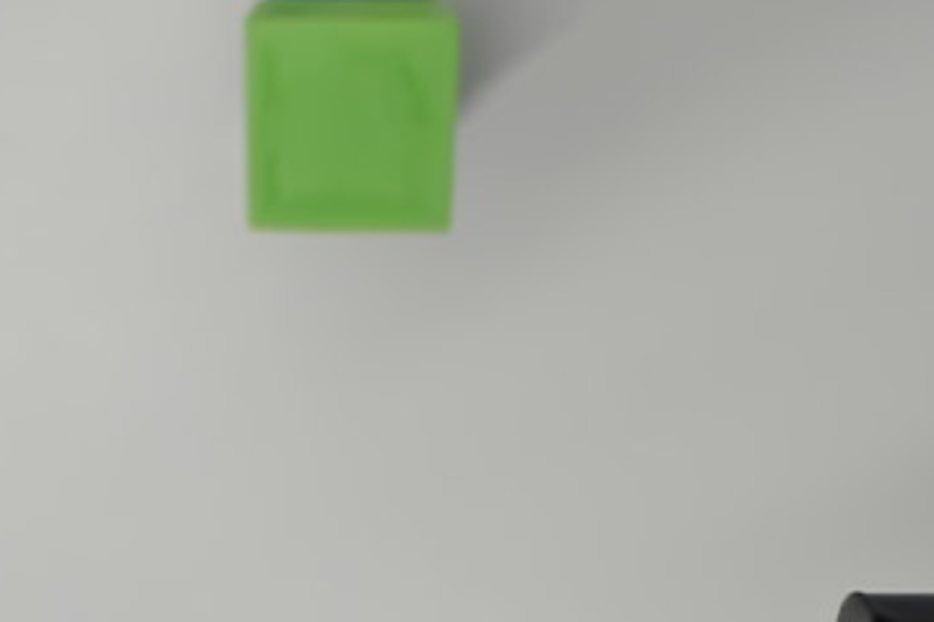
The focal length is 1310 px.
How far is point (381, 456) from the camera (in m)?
0.477
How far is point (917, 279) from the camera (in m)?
0.455
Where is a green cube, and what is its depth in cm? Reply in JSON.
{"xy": [349, 74], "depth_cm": 33.5}
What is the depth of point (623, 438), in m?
0.474
